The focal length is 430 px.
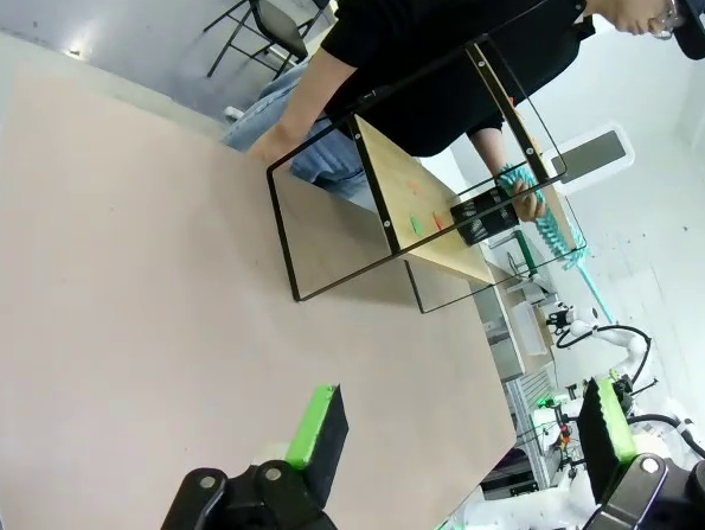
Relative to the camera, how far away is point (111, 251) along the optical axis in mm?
352

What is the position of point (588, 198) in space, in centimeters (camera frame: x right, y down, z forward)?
(190.5, -54.4, 309.0)

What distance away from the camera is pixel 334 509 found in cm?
45.5

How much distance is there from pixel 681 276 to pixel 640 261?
365 millimetres

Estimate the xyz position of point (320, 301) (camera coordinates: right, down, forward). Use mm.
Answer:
(-46, 52, 610)

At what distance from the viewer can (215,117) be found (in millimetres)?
1864

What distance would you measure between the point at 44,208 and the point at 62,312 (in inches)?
3.72

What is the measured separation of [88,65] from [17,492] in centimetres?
156.0

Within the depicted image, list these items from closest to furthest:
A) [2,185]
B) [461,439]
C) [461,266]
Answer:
1. [2,185]
2. [461,266]
3. [461,439]

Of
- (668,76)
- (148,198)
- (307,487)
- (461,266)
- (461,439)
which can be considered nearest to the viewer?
(307,487)

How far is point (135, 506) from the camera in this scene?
0.270m

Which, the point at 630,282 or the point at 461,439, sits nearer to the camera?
the point at 461,439

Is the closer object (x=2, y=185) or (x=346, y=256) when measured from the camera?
(x=2, y=185)

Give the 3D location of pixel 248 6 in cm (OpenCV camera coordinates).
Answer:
(-66.1, -164.0, 233.0)

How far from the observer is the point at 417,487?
0.620m

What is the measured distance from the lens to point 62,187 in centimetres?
32.5

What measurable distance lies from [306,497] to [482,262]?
0.767 meters

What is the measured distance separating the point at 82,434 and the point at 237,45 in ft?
7.944

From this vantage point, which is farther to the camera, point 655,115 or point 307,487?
point 655,115

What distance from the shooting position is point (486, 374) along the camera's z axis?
1.132 metres

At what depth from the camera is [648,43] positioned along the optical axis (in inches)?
74.33

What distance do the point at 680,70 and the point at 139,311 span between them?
3270mm

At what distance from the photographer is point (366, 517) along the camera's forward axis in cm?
49.5
